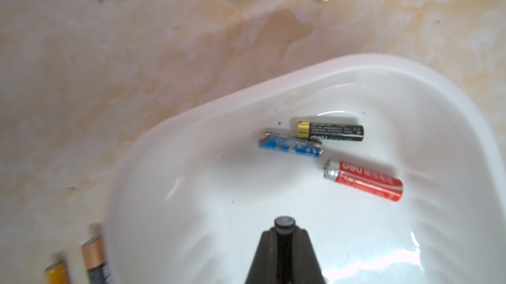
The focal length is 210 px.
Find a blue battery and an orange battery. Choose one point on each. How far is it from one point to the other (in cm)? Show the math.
Blue battery: at (272, 141), depth ~ 13.9 cm
Orange battery: at (56, 274), depth ~ 15.9 cm
Difference in the image plane ~ 19.4 cm
Depth difference = 15.9 - 13.9 = 2.0 cm
Straight-line distance = sqrt(difference in the image plane**2 + depth difference**2) = sqrt(19.4**2 + 2.0**2) = 19.5 cm
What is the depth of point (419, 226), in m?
0.141
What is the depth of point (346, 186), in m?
0.145
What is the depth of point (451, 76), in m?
0.140
